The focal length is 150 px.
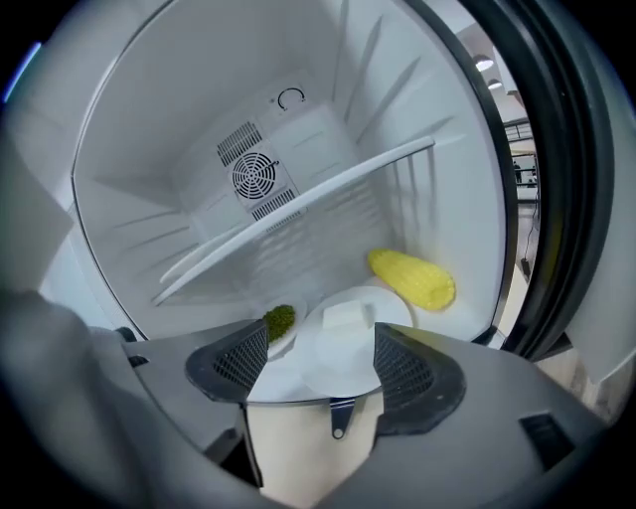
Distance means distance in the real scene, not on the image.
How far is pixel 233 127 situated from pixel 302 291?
1.149 ft

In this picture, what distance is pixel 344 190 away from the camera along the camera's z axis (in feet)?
0.81

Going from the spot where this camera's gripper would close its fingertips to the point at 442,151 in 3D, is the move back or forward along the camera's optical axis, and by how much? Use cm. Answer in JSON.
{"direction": "back", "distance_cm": 3.4}

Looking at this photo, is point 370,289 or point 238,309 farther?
point 238,309

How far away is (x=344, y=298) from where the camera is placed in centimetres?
23.3

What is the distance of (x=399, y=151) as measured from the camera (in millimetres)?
84

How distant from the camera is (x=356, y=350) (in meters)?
0.15

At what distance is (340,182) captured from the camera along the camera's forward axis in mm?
92

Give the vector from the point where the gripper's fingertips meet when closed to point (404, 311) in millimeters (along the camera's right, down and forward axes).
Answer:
(105, 15, 45)

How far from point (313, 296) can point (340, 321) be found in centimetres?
11.8

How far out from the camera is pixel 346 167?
0.745 feet

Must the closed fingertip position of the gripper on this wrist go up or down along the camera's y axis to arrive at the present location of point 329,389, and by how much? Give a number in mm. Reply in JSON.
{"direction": "down", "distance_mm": 95}

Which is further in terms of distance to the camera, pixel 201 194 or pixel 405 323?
pixel 201 194

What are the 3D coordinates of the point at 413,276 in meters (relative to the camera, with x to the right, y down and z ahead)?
(0.100, 0.026, 0.141)

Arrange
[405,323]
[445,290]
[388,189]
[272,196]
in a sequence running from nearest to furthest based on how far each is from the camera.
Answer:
[445,290], [405,323], [388,189], [272,196]

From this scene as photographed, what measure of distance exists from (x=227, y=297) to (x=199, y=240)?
0.14 metres

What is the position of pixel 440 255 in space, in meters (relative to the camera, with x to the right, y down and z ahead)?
(0.130, 0.004, 0.134)

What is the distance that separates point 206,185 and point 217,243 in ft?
0.64

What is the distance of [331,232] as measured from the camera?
10.65 inches

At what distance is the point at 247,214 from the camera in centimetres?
26.2

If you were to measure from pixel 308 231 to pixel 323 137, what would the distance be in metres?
0.16

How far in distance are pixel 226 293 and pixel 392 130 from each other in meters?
0.37

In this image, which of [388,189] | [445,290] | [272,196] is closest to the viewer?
[445,290]

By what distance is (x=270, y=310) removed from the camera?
296 millimetres

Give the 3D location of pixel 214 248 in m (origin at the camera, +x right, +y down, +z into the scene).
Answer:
(-0.109, -0.004, 0.138)

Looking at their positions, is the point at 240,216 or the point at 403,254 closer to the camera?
the point at 403,254

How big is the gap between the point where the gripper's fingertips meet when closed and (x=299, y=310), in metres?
0.17
